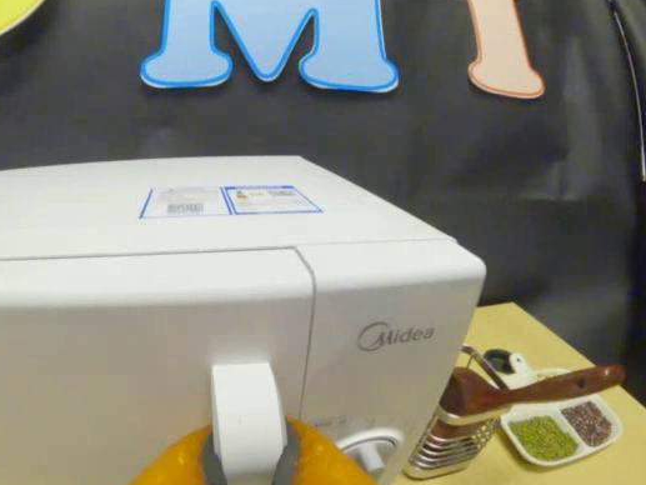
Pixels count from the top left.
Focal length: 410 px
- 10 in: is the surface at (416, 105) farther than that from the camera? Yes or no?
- yes
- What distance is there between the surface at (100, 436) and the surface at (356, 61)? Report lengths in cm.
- Around 57.9 cm, point to point.
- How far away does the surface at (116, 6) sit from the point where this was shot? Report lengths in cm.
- It's roughly 39.6 cm from the lens.
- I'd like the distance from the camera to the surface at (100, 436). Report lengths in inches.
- 5.0 in.
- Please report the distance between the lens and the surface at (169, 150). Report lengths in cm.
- 48.8 cm from the camera.
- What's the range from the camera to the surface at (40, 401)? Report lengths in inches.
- I'd say 4.5 in.
